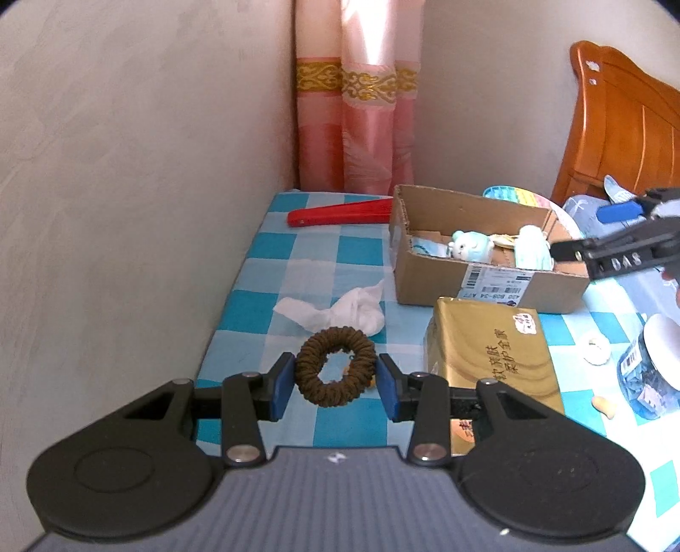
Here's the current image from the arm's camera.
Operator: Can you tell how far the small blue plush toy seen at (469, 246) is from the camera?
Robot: 327 millimetres
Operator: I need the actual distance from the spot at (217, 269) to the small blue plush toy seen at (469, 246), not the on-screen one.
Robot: 267 millimetres
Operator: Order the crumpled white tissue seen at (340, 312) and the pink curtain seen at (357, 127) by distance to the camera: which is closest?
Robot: the crumpled white tissue
